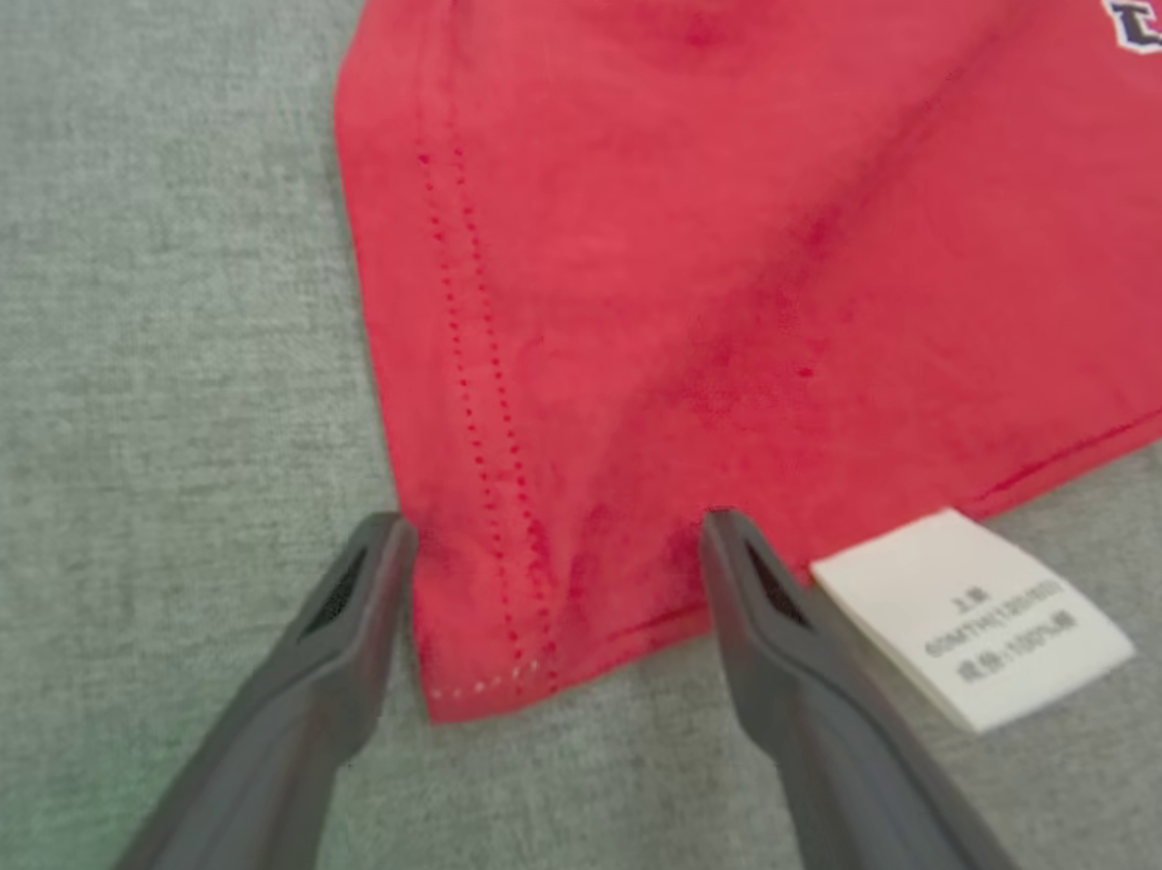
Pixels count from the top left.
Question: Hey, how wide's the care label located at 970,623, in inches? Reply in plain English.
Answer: From the image, the width of the care label located at 970,623 is estimated at 1.2 in.

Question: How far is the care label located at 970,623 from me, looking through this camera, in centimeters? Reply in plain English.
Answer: The depth of the care label located at 970,623 is 9.2 cm.

